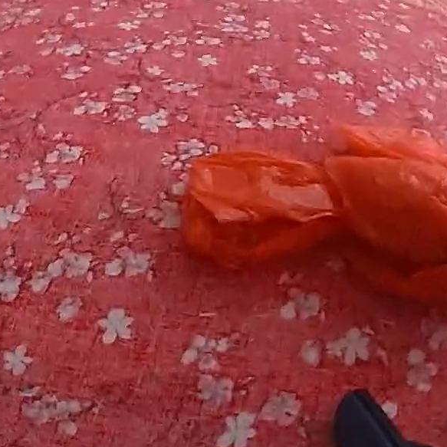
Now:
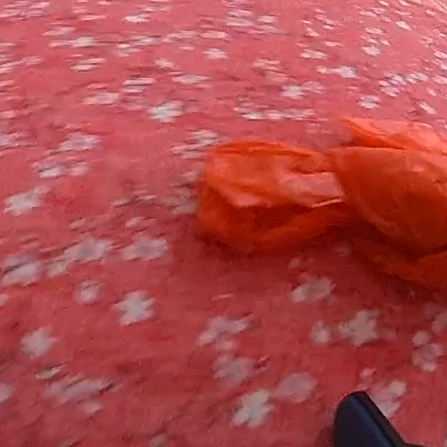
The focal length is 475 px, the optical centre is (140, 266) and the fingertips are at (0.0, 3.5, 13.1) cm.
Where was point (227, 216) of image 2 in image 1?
[212, 230]
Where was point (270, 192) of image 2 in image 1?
[257, 205]
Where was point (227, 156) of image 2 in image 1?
[212, 168]
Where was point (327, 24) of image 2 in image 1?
[324, 28]
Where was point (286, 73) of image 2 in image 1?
[280, 80]
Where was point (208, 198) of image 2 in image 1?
[194, 212]
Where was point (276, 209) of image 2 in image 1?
[263, 223]
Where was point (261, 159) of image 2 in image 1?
[248, 170]
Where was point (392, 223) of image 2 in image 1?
[385, 236]
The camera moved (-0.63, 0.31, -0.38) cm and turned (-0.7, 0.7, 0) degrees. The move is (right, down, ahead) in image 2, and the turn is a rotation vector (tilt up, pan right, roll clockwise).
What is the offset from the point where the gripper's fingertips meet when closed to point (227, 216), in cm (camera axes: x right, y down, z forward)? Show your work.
In image 1: (212, 230)
Lens distortion: small
Corrected for the turn = (212, 230) rotated by (0.7, -0.7, 0) degrees = (206, 224)
Shift in x = 206 - 227 = -21 px
Pixels from centre = 206 - 140 = 66 px
Depth = (focal length · move right - pixels from centre · move ahead) / shift = (475 · (-0.63) - 66 · (-0.38)) / (-21) = (-299.25 - (-25.08)) / (-21) = -274.17 / (-21) = 13.1 cm
Right of the camera = (x - centre x) · depth / focal length = (227 - 140) · 13.1 / 475 = 2.4 cm
Down from the camera = (y - centre y) · depth / focal length = (216 - 266) · 13.1 / 475 = -1.4 cm
Offset = (right, down, depth) - fingertips = (2.4, -1.4, 13.1) - (0.0, 3.5, 13.1) = (2.4, -4.9, 0.0) cm
Would the fingertips close on that exact spot? no
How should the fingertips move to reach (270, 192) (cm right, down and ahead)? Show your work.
In image 1: (257, 205)
Lens distortion: small
Corrected for the turn = (257, 205) rotated by (0.7, -0.7, 0) degrees = (251, 199)
Shift in x = 251 - 270 = -19 px
Pixels from centre = 251 - 140 = 111 px
Depth = (focal length · move right - pixels from centre · move ahead) / shift = (475 · (-0.63) - 111 · (-0.38)) / (-19) = (-299.25 - (-42.18)) / (-19) = -257.07 / (-19) = 13.5 cm
Right of the camera = (x - centre x) · depth / focal length = (270 - 140) · 13.5 / 475 = 3.7 cm
Down from the camera = (y - centre y) · depth / focal length = (192 - 266) · 13.5 / 475 = -2.1 cm
Offset = (right, down, depth) - fingertips = (3.7, -2.1, 13.5) - (0.0, 3.5, 13.1) = (3.7, -5.6, 0.4) cm
Would the fingertips close on that exact spot? no
